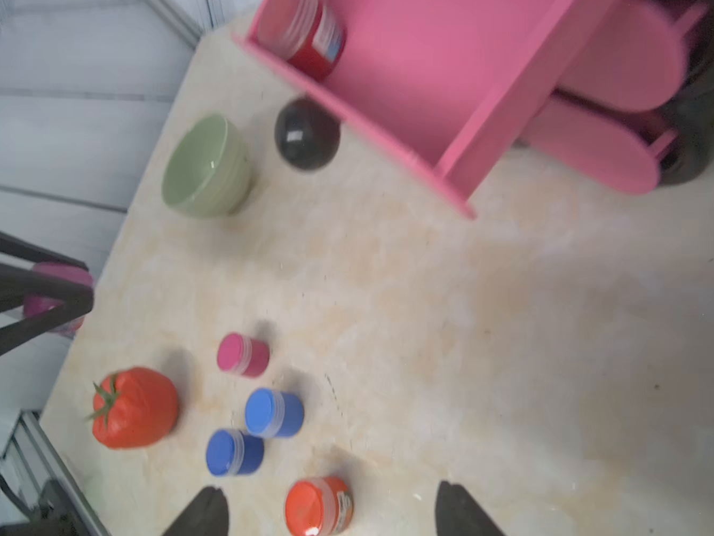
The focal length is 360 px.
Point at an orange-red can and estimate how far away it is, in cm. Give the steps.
Location: (317, 510)
Endpoints: (285, 515), (353, 499)
Apparent span = sqrt((353 - 285)^2 + (515 - 499)^2) = 70 px
Physical span: about 4.4 cm
Depth = focal length * physical span / apparent span = 360 * 4.4 / 70 = 22.6 cm
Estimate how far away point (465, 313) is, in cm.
23.0
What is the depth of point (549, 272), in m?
0.210
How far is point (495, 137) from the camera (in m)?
0.104
